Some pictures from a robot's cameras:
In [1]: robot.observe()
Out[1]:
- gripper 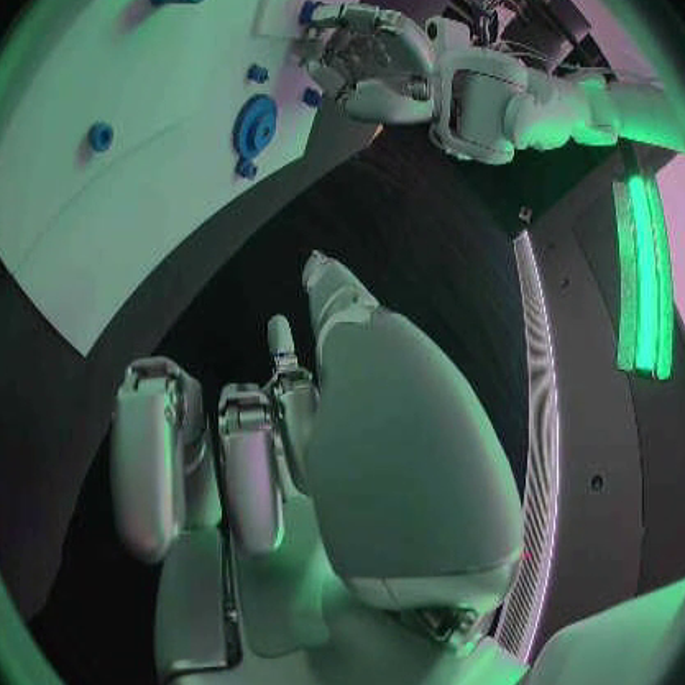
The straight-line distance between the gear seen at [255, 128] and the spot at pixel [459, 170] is 282.3 centimetres.
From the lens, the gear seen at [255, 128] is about 18.5 centimetres away.
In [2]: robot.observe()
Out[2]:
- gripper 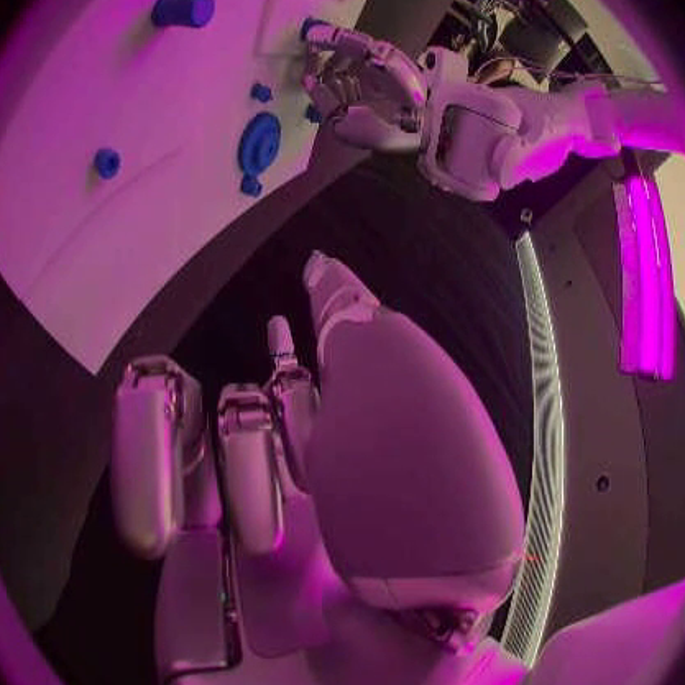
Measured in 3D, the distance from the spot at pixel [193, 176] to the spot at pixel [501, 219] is 307.4 centimetres.
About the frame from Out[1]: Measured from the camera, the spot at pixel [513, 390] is 114.3 centimetres away.
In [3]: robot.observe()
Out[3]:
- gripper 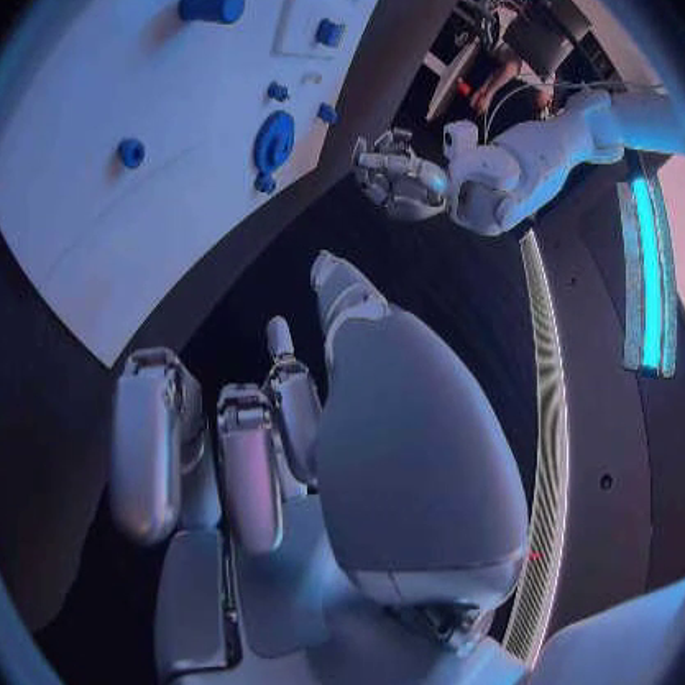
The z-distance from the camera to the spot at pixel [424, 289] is 109.7 centimetres.
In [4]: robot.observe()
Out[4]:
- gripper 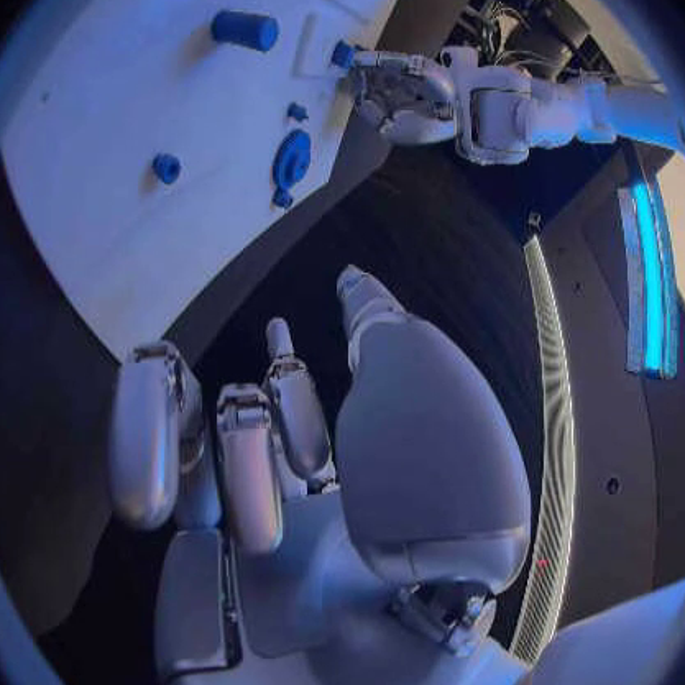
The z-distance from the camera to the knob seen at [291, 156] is 21.6 centimetres.
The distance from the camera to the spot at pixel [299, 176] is 24.3 centimetres.
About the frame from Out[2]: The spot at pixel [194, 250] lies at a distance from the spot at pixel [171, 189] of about 8.3 centimetres.
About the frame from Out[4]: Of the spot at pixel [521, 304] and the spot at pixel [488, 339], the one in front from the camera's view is the spot at pixel [488, 339].
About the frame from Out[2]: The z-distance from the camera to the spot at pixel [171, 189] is 14.1 centimetres.
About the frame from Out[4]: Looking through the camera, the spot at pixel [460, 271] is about 128.1 centimetres away.
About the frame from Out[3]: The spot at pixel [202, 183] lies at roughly 16.1 centimetres from the camera.
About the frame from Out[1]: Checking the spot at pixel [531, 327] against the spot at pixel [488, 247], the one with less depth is the spot at pixel [531, 327].
